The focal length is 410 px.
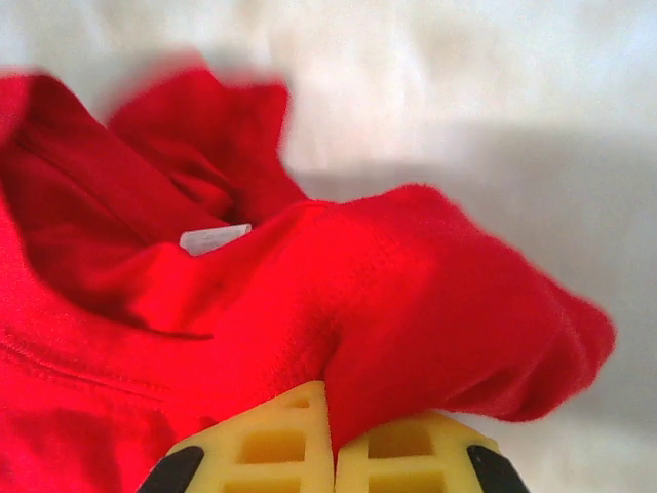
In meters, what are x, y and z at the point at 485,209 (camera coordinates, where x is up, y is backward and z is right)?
(0.017, -0.164, 0.064)

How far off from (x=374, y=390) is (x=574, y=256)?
0.116 m

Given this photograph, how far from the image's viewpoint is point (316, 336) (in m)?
0.087

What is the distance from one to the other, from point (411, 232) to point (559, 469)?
0.111m

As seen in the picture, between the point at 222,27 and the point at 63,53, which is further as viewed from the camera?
the point at 63,53

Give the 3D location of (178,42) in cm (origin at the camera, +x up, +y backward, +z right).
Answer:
(13.5, -26.0, -9.8)

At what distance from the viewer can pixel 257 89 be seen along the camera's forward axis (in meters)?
0.217

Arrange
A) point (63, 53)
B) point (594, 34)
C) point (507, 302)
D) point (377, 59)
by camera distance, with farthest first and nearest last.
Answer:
point (63, 53) > point (377, 59) > point (594, 34) > point (507, 302)

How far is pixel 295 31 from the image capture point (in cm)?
22.5

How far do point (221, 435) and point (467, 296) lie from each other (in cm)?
5.1

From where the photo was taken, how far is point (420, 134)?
0.599ft

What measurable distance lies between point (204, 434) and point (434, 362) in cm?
4.2

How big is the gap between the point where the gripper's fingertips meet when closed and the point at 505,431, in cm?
8.5

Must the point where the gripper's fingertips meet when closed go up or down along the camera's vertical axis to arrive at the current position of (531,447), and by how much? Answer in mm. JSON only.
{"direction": "down", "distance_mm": 33}

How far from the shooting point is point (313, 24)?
0.221m

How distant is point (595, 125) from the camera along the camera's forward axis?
0.156 metres

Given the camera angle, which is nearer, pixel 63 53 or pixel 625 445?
pixel 625 445

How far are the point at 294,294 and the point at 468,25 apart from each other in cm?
16.7

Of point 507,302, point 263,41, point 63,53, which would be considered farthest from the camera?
point 63,53

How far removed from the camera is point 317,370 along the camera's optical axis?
0.087m

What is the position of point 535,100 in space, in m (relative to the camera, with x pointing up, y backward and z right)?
(0.063, -0.167, 0.086)

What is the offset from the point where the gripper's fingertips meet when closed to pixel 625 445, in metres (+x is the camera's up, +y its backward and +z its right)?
(-0.028, -0.037, 0.096)

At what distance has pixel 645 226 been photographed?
0.468 feet

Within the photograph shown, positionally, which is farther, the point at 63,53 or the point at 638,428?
the point at 63,53

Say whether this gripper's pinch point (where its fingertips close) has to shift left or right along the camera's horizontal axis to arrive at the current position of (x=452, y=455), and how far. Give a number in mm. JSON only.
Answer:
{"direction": "right", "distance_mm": 18}

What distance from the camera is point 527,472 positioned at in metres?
0.138
